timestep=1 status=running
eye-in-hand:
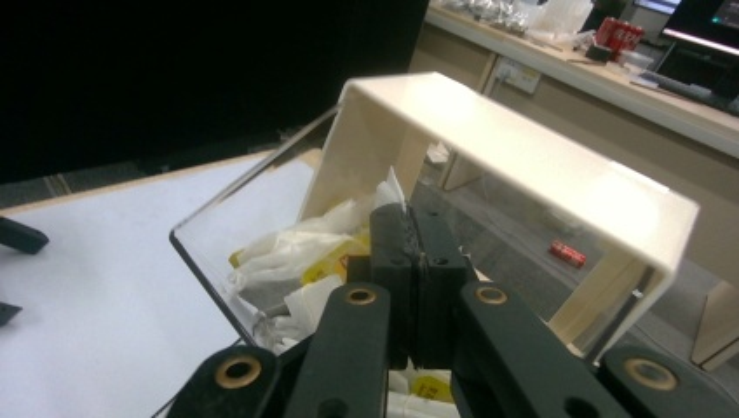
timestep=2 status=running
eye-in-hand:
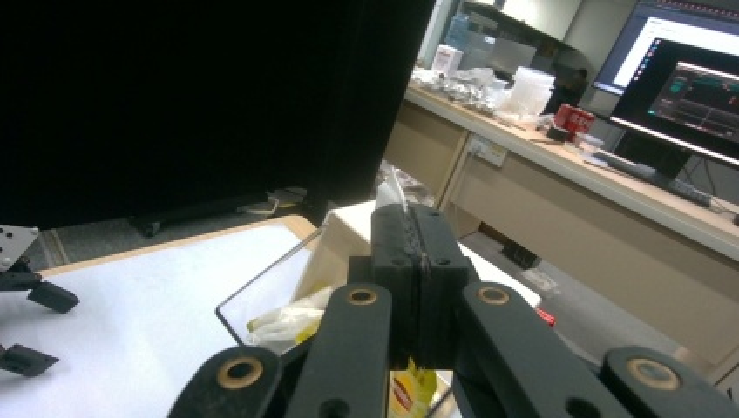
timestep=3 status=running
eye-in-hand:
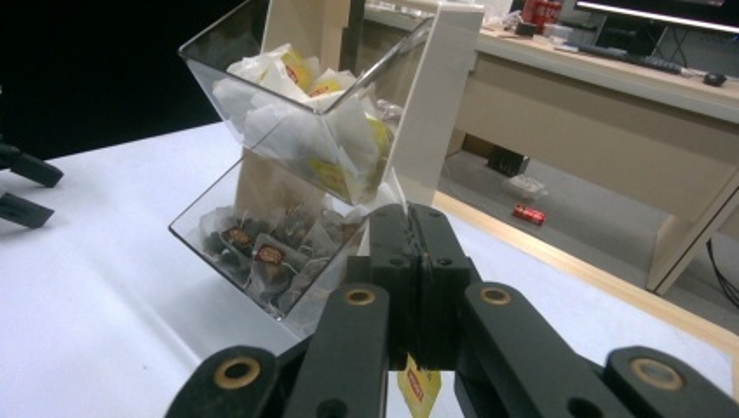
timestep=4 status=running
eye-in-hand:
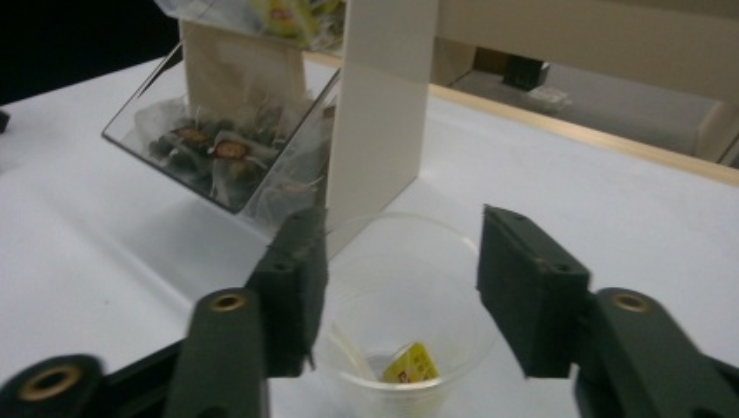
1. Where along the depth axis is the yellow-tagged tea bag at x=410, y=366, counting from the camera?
0.179 m
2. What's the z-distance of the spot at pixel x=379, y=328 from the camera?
0.193 m
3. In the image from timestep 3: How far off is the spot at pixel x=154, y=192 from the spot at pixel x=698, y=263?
2.152 m
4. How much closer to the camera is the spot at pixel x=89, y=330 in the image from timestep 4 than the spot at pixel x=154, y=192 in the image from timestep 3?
0.236 m
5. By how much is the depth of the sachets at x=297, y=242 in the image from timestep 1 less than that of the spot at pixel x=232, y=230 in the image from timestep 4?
0.118 m
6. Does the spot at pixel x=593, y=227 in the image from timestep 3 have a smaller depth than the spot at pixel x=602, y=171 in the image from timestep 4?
No
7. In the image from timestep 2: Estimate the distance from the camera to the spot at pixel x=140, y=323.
0.432 m
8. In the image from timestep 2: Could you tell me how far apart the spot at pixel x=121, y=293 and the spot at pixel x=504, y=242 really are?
2.088 m
